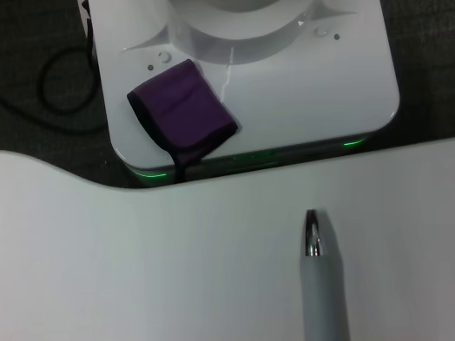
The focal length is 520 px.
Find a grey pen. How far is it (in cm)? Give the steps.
Location: (321, 310)
Edges: (303, 305), (338, 303)
Size in the image = √((338 − 303)² + (305 − 303)²) = 35 px
Real size ≈ 1.2 cm
Distance = focal length × real size ÷ size in the image = 520 × 1.2 ÷ 35 = 17.8 cm
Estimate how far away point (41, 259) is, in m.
0.192
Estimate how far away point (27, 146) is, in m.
0.991
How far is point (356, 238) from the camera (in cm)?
19.1
